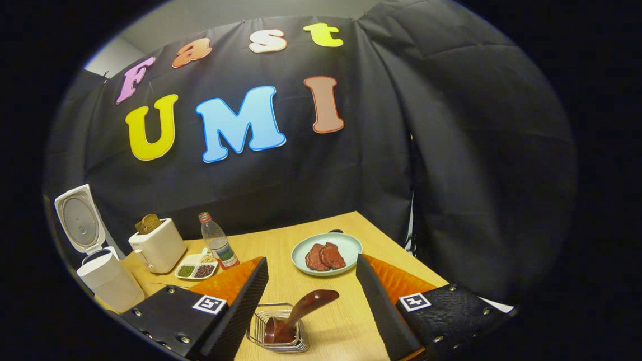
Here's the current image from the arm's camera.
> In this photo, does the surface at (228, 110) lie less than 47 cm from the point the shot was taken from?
no
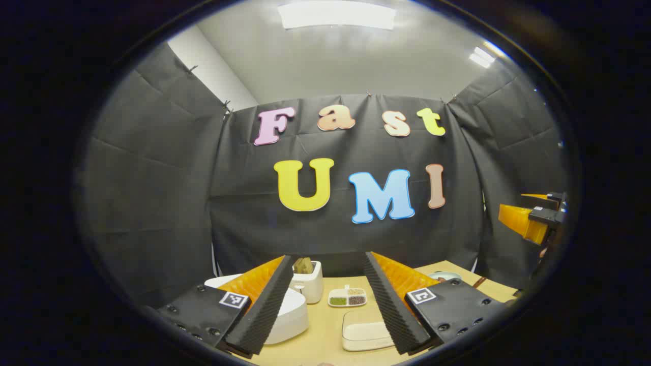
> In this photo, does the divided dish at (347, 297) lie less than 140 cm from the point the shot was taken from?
yes
